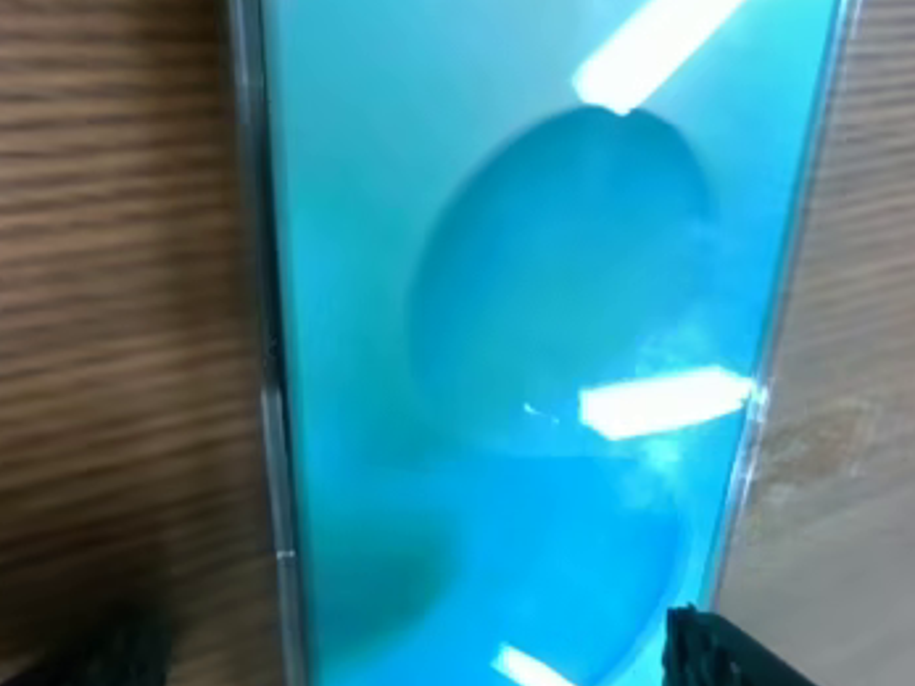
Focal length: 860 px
Q1. Does reaching the phone mean moving the hand left or right?
A1. Right

Q2. Tell me whether the phone is above or below the gripper axis in the wrist view, and how far. Give it in cm. Round it.
A2. 6cm up

